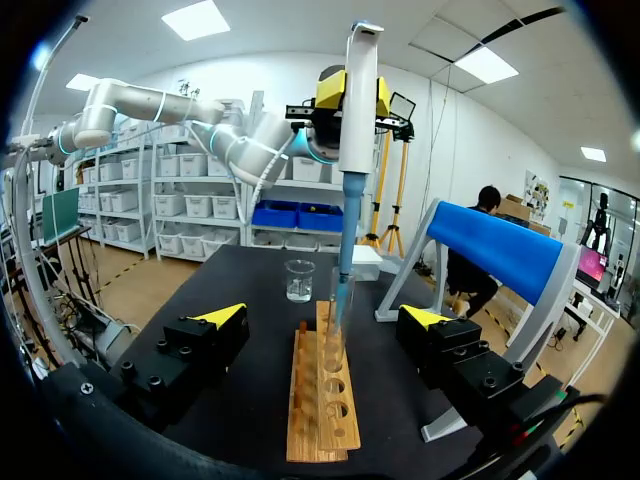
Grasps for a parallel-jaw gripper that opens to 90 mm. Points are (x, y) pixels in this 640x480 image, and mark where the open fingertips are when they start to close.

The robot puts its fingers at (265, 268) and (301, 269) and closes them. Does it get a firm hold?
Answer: No

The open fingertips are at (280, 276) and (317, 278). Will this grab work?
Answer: Yes

